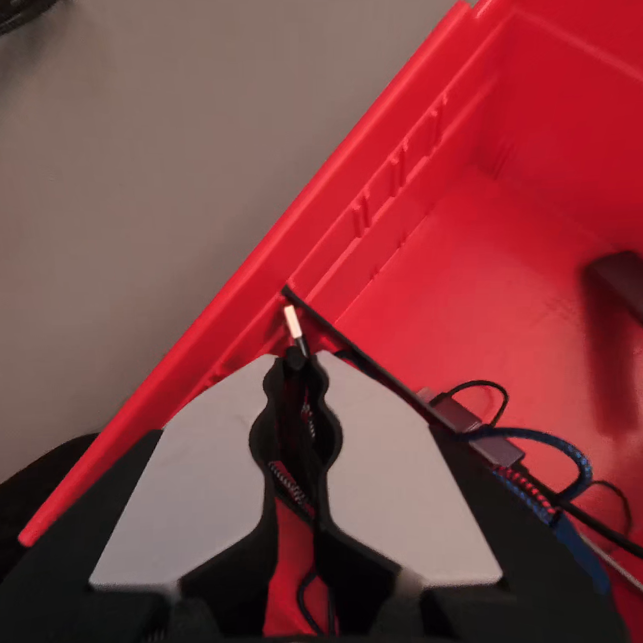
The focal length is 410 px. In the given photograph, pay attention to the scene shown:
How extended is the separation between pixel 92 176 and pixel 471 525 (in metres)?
0.32

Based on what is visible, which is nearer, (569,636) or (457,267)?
(569,636)

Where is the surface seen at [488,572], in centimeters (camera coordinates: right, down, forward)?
(2.7, 4.0, 6.1)

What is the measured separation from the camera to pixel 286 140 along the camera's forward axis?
0.28 m

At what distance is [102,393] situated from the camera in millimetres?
255

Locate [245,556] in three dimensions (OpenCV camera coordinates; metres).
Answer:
(-0.013, 0.040, 0.063)

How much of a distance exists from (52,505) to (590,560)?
192 millimetres

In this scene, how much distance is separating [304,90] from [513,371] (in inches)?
8.37

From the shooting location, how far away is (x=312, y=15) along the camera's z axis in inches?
11.55

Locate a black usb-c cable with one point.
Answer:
[297,346]

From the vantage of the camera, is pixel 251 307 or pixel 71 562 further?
pixel 251 307

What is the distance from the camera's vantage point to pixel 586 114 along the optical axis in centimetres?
19.5

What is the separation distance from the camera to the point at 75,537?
0.06m

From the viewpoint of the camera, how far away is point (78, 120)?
305 mm

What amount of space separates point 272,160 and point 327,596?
0.859 ft

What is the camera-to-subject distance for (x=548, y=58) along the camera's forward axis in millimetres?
189

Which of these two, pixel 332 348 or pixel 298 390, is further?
pixel 332 348

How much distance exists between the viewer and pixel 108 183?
0.29 meters
